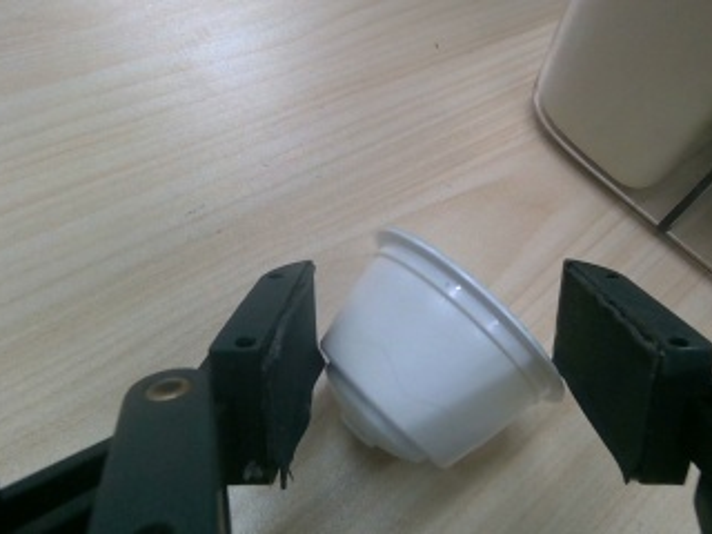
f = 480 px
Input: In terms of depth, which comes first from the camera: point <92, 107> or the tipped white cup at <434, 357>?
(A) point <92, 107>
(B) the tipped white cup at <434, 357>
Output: B
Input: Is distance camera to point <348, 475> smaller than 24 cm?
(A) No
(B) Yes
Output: B
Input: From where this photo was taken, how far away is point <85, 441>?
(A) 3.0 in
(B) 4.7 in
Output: B
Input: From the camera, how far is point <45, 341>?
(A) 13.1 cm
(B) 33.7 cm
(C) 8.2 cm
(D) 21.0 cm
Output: A
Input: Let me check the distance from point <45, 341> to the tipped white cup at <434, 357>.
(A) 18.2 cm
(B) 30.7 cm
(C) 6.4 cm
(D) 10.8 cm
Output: D
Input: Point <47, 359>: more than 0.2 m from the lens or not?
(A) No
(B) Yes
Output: A
